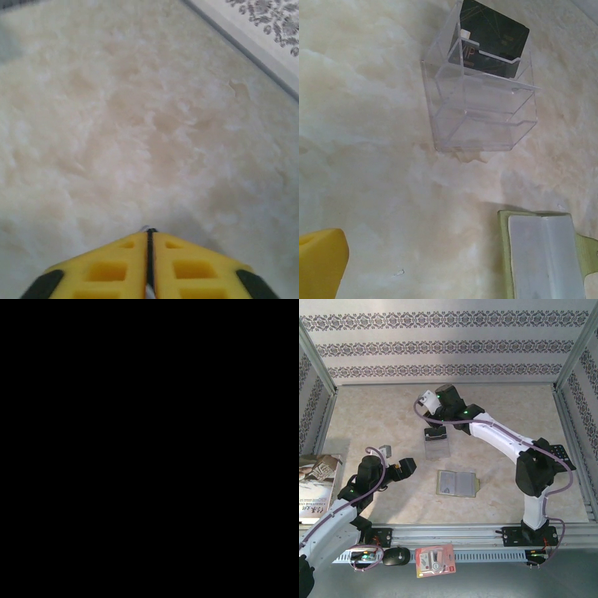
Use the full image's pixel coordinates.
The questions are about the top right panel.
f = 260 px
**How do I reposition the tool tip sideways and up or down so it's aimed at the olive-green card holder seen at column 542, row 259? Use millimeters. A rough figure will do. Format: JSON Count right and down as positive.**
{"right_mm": 68, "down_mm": 149}

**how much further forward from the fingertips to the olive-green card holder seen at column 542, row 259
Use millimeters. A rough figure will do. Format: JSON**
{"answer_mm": 122}

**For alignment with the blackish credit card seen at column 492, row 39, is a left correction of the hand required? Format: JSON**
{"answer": false}

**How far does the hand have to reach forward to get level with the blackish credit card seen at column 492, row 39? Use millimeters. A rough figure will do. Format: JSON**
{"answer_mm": 205}

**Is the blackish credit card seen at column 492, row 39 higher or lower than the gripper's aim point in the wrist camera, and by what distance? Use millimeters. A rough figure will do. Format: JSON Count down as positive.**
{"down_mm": -56}

